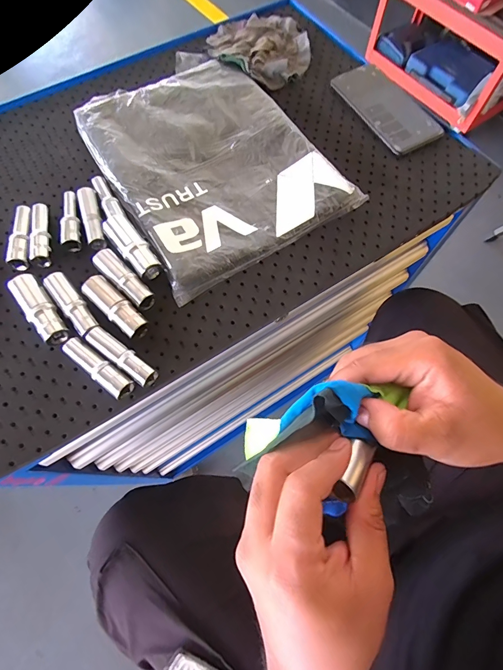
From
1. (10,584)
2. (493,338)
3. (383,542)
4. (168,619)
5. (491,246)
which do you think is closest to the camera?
(383,542)

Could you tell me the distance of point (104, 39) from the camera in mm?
2162

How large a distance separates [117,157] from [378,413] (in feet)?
1.393

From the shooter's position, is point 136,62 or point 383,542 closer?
point 383,542

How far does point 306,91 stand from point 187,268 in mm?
342

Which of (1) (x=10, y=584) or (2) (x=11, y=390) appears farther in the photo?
(1) (x=10, y=584)

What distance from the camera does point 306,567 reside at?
16.8 centimetres

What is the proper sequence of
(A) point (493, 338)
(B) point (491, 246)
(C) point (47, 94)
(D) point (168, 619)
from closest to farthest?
(D) point (168, 619) → (A) point (493, 338) → (C) point (47, 94) → (B) point (491, 246)

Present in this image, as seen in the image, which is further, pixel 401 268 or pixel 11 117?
pixel 401 268

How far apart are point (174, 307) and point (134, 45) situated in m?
2.540

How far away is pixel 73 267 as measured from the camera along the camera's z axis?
15.75 inches

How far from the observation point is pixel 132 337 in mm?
353

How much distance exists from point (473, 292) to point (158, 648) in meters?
1.745

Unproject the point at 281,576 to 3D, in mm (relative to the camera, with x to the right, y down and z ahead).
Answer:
(14, 114, 169)

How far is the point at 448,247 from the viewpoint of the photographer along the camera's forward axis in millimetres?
1567

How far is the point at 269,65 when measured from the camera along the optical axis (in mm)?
502

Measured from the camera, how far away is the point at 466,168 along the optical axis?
0.448 metres

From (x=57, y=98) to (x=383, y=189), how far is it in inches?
18.51

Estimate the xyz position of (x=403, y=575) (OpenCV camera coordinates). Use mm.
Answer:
(154, 244, 362)

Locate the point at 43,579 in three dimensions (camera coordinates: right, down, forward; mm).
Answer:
(-679, 799, 1168)

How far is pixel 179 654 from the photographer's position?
0.334 meters

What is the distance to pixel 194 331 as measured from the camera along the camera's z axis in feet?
1.225

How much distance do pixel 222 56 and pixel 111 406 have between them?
0.490 metres
